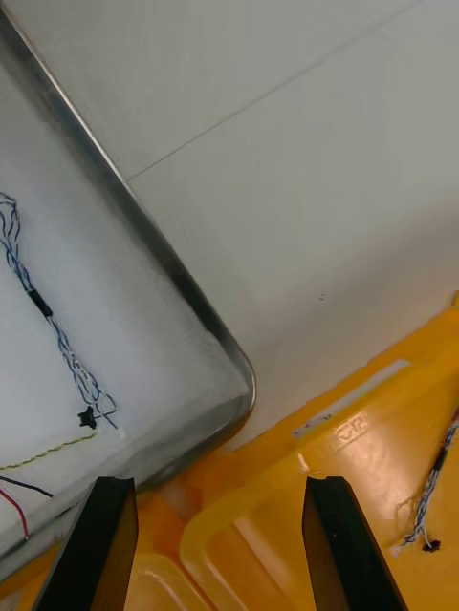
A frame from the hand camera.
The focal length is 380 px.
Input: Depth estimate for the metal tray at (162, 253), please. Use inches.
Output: Its depth is about 8.9 inches.
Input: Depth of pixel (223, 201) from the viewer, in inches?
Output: It's about 10.1 inches away.
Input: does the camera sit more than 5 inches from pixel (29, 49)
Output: yes
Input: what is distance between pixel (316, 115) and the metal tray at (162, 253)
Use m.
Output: 0.146 meters
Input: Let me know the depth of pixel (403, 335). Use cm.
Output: That's 28.7 centimeters.
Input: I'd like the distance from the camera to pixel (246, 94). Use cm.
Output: It's about 25.0 centimeters away.
